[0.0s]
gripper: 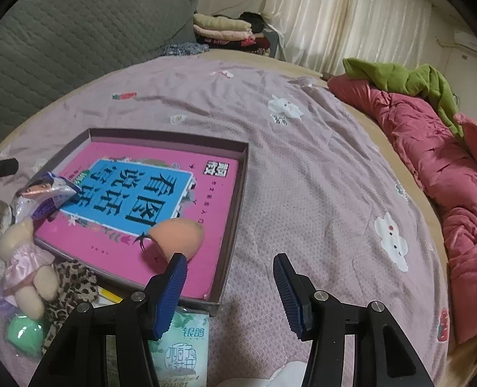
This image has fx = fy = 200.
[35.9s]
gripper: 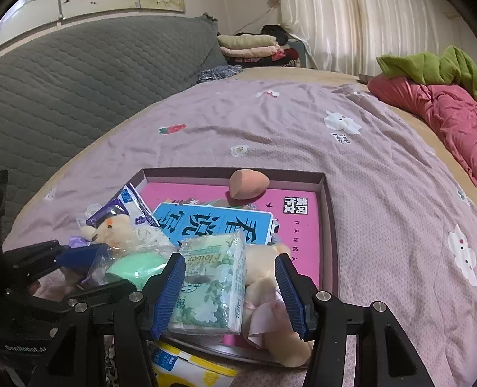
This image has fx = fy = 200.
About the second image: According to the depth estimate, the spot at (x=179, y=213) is 263 mm from the camera.
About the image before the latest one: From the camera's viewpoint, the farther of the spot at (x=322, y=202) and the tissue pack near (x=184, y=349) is the spot at (x=322, y=202).
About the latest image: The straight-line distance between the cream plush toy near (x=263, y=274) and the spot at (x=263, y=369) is 82 mm.
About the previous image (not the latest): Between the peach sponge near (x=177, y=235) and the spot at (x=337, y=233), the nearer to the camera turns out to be the peach sponge near (x=177, y=235).
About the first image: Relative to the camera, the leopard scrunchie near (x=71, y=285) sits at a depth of 95 mm.
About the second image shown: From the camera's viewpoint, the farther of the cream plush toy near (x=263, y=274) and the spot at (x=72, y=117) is the spot at (x=72, y=117).
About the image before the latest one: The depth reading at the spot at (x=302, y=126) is 397 mm.
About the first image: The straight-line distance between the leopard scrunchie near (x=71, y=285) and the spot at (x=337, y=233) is 275 mm.
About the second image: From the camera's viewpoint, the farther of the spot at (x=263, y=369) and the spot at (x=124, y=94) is the spot at (x=124, y=94).
